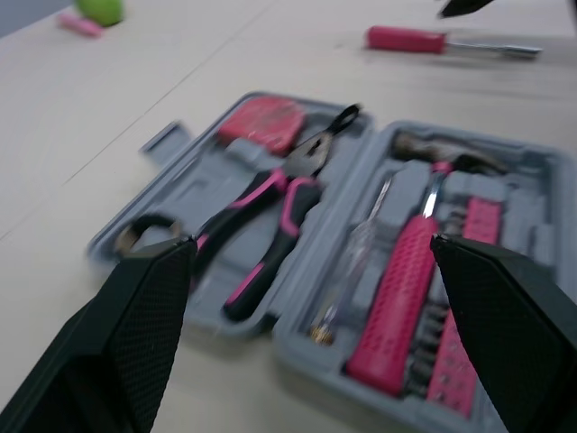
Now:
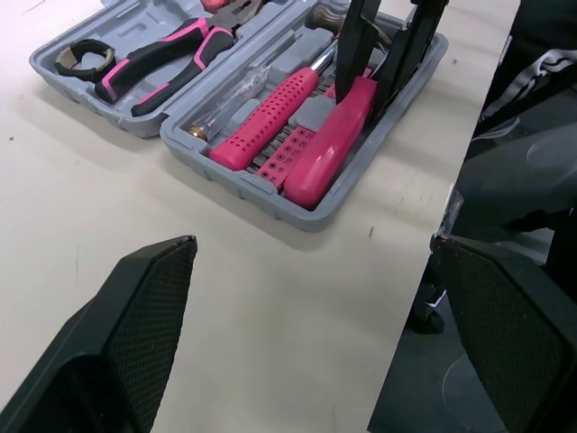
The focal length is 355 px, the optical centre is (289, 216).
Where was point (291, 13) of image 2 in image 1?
[374, 148]
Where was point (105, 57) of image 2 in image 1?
[171, 232]
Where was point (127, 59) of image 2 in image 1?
[204, 237]
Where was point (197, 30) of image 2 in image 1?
[274, 184]
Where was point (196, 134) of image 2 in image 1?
[320, 338]
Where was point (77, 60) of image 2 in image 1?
[137, 237]
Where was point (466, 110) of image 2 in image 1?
out of view
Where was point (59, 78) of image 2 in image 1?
hidden
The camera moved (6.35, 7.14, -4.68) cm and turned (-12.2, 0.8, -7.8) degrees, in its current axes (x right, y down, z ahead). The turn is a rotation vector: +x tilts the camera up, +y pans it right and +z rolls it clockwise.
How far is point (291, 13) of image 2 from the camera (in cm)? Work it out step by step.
In image 1: (374, 148)
Lens distortion: small
Corrected for the turn = (374, 148) rotated by (12.2, -0.8, 7.8) degrees = (388, 79)
Disparity in x = 388 - 291 = 97 px
Pixels from centre = 388 - 289 = 99 px
Depth = (focal length · move right - pixels from centre · move ahead) / disparity = (355 · 6.35 - 99 · (-4.68)) / 97 = (2254.25 - (-463.32)) / 97 = 2717.57 / 97 = 28.0 cm
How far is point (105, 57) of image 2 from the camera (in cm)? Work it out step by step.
In image 1: (171, 232)
Lens distortion: small
Corrected for the turn = (171, 232) rotated by (12.2, -0.8, 7.8) degrees = (167, 139)
Disparity in y = 139 - 57 = 82 px
Pixels from centre = 139 - 216 = -77 px
Depth = (focal length · move down - pixels from centre · move ahead) / disparity = (355 · 7.14 - (-77) · (-4.68)) / 82 = (2534.7 - 360.36) / 82 = 2174.34 / 82 = 26.5 cm
